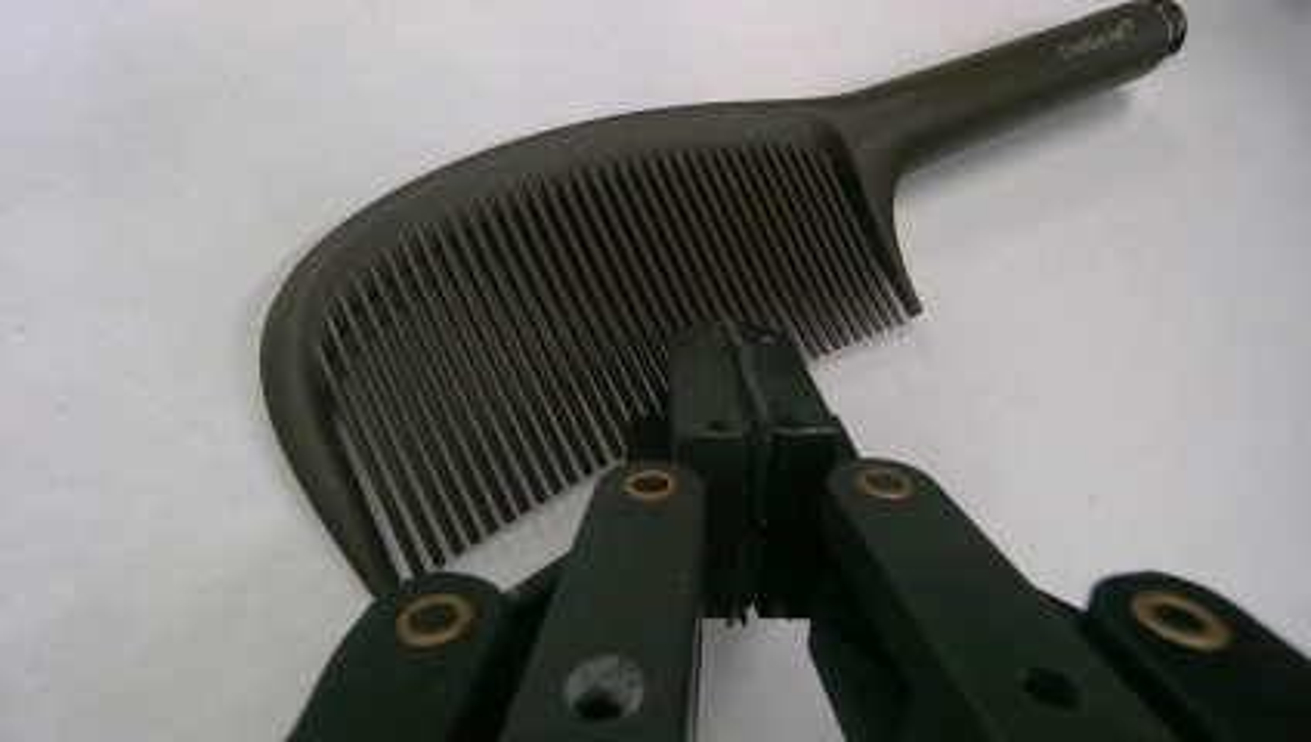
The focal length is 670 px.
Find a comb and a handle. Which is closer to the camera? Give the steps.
Comb: at (480, 313), depth: about 10.2 cm
Handle: at (916, 115), depth: about 13.3 cm
Comparison: 10.2 < 13.3
Closer to the camera: comb
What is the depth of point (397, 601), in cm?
5.8
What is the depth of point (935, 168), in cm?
14.9
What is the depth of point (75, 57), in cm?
9.9
